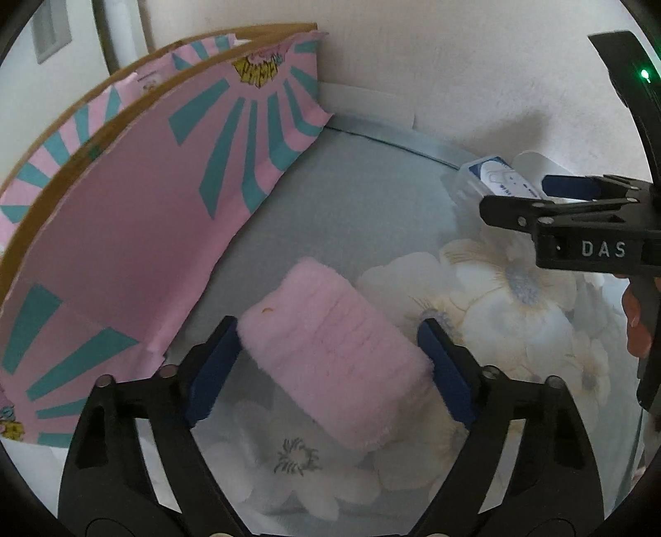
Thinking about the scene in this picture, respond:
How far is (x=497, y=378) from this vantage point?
63mm

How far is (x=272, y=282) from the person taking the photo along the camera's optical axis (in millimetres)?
119

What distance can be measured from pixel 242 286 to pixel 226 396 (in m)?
0.05

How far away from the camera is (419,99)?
176 mm

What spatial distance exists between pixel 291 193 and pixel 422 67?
14.8 cm

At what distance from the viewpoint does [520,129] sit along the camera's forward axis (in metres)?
0.15

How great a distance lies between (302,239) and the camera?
0.13 meters

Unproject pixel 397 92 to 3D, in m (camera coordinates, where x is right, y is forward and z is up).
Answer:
(0.055, 0.177, 0.137)

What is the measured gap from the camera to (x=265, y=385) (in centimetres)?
9.4

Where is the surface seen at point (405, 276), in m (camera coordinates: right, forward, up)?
(0.037, 0.123, -0.010)

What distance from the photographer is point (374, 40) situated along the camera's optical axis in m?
0.15

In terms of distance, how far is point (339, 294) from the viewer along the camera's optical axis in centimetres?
10.4

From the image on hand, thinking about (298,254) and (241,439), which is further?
(298,254)

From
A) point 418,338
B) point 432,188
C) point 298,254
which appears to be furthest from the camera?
point 432,188

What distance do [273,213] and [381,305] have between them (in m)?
0.08

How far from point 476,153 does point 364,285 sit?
17.3cm

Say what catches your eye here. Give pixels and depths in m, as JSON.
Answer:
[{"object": "floral cloth", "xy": [517, 314], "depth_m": 0.110}, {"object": "packet", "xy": [496, 180], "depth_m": 0.140}]

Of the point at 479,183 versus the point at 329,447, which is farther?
the point at 479,183
